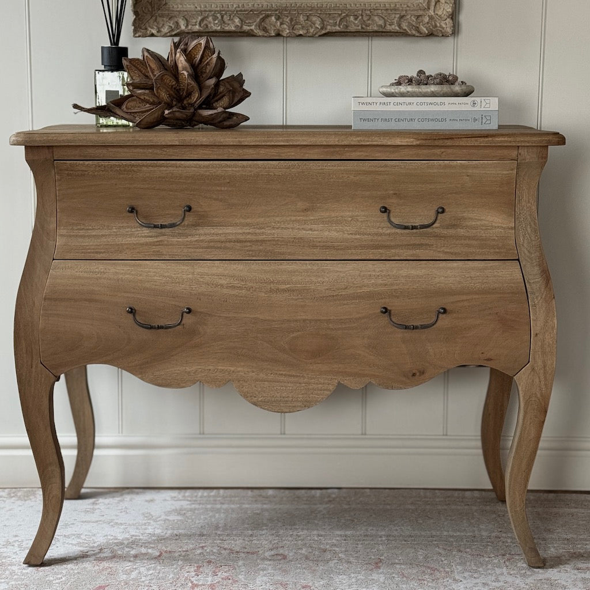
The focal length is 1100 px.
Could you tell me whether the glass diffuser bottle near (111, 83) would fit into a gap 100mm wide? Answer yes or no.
Yes.

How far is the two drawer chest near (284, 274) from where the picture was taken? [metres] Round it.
About 2.07m.

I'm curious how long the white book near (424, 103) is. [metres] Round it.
About 0.28m.

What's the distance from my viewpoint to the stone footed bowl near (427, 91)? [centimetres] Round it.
About 219cm.

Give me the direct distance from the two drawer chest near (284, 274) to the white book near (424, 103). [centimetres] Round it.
About 43cm.

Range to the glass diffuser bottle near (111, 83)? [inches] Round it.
About 89in.

